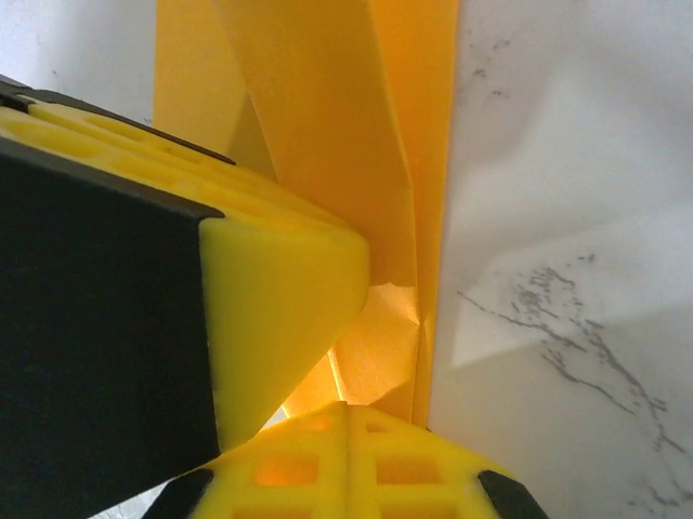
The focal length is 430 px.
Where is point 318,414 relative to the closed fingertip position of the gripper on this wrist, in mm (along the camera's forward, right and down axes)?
(-9, -6, -6)

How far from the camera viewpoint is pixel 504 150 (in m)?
0.07

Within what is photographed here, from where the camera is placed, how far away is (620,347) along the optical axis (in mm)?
65

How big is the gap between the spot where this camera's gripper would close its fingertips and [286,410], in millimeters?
21

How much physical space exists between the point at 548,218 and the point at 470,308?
0.02 metres

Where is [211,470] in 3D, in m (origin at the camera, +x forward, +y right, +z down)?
(0.064, -0.020, 0.031)

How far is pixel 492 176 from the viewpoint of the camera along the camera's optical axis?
0.07 meters

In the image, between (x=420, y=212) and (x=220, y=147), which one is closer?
(x=420, y=212)

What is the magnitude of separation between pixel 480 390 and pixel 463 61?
6.0 cm

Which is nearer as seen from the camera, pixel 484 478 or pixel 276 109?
pixel 484 478

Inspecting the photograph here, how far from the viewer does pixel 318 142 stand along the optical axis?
9.0cm

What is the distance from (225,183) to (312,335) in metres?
0.03

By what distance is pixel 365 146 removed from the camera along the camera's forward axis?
0.08m

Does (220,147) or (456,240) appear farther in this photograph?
(220,147)

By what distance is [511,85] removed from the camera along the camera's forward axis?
0.236ft

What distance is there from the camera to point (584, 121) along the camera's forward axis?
66 millimetres

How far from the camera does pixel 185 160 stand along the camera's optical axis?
3.10 inches

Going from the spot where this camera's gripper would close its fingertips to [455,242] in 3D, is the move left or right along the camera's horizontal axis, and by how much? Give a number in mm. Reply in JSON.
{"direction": "right", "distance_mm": 20}

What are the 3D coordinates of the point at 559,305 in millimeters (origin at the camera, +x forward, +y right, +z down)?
(70, 35, 7)

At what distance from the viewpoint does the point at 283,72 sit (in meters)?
0.09

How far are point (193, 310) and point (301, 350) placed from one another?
0.067ft

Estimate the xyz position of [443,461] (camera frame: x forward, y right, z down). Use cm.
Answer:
(6.7, 1.5, 3.1)

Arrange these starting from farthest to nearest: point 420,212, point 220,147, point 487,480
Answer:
point 220,147 > point 420,212 > point 487,480

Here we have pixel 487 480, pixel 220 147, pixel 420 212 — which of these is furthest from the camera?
pixel 220 147

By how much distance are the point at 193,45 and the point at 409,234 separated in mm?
85

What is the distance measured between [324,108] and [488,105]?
0.106 ft

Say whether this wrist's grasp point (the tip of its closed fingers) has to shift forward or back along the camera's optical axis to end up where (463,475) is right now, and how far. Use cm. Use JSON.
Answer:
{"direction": "back", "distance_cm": 3.1}
